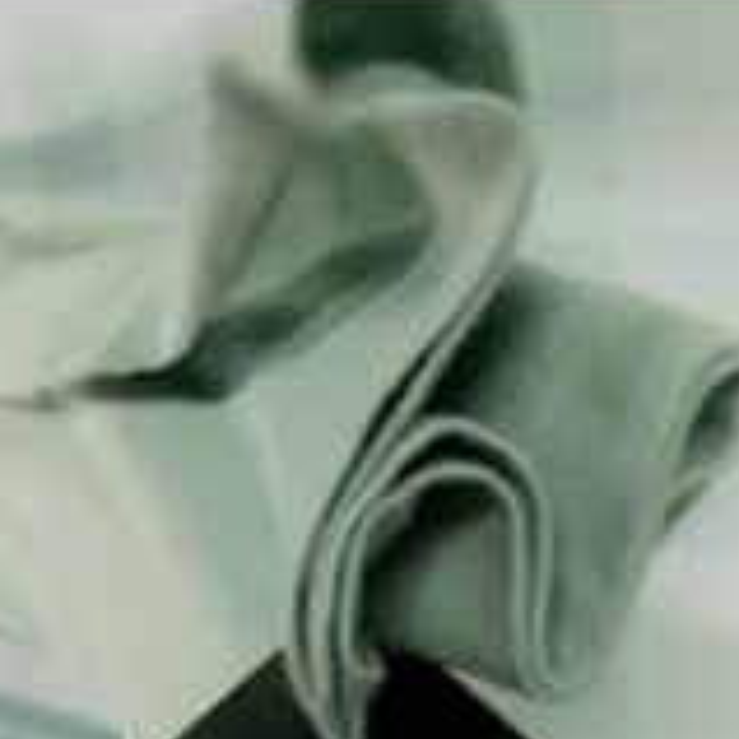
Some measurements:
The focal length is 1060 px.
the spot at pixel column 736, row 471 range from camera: 222 mm
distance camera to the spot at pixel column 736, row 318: 215 mm
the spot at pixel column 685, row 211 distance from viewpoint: 216 mm
